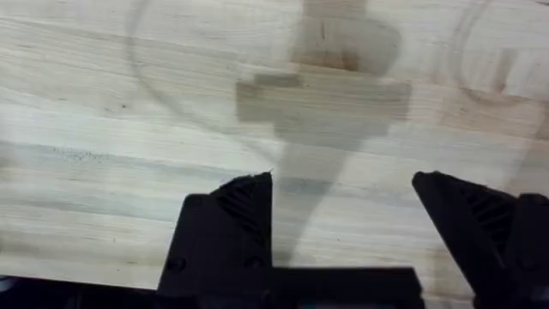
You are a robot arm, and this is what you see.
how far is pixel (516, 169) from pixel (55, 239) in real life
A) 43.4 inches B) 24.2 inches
B

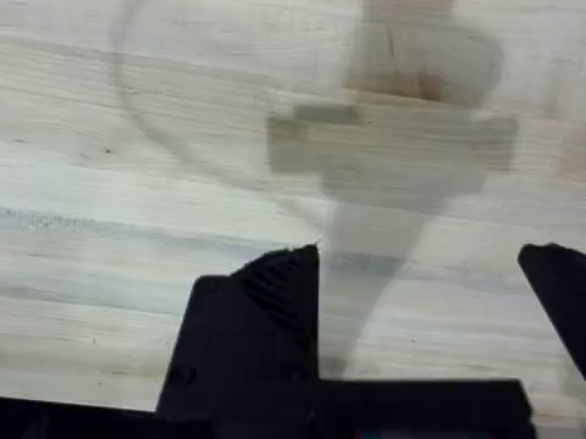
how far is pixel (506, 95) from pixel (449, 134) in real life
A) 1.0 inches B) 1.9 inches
B

